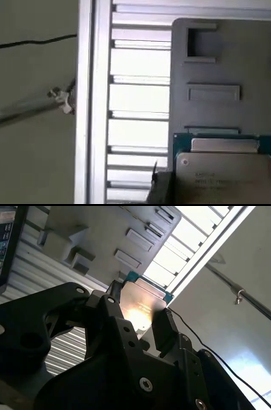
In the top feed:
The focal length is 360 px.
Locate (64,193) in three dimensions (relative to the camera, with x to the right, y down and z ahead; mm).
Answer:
(-247, 322, 1359)

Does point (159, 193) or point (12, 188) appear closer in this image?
point (159, 193)

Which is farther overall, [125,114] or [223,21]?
[125,114]

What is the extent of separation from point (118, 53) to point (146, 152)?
0.375 feet

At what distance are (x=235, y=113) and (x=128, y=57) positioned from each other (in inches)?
5.22

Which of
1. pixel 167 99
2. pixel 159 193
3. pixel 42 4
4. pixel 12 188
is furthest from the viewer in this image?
pixel 12 188

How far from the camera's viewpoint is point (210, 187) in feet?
0.514

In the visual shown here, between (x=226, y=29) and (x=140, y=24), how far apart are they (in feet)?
0.315

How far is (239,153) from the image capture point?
0.514 ft

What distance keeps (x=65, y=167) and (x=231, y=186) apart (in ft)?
4.053

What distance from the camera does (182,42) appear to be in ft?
1.254

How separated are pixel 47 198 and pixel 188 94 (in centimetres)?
111.3

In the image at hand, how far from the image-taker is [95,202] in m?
0.428

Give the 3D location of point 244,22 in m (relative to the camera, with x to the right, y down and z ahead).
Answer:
(0.116, -0.086, 0.370)

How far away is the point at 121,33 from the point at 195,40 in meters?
0.084

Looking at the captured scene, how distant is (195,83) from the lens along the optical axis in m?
0.384

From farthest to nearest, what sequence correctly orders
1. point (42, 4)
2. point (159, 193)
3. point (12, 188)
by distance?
point (12, 188)
point (42, 4)
point (159, 193)

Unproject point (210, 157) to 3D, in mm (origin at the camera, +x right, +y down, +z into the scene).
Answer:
(33, 24, 156)

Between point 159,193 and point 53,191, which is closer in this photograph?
point 159,193

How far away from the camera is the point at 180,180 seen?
159 millimetres

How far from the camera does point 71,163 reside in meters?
1.339

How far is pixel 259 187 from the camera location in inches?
6.01

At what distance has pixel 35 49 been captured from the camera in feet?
4.314
